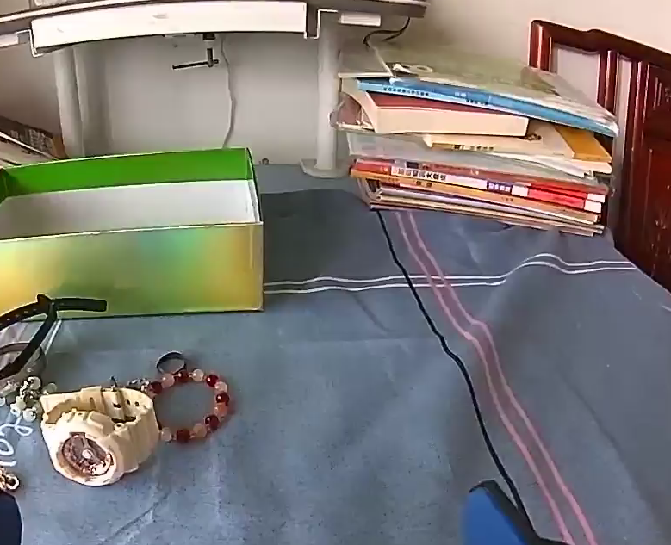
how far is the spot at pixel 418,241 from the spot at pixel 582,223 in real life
The straight-line distance between the spot at pixel 582,223 and the spot at pixel 418,241 is 22.6 cm.
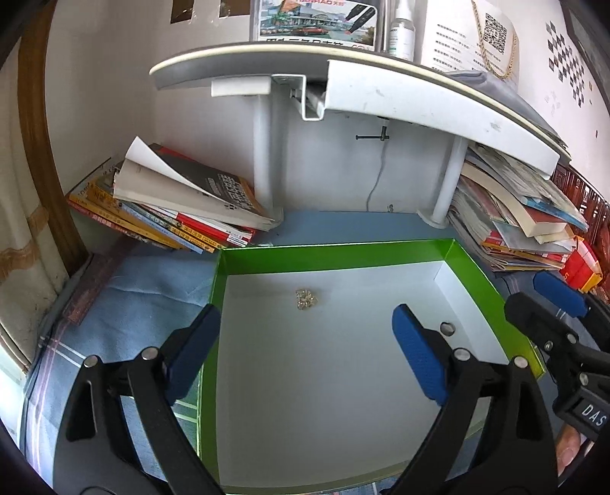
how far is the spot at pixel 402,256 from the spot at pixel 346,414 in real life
The straight-line distance between the spot at pixel 346,414 and the spot at pixel 402,256 is 18.0 cm.
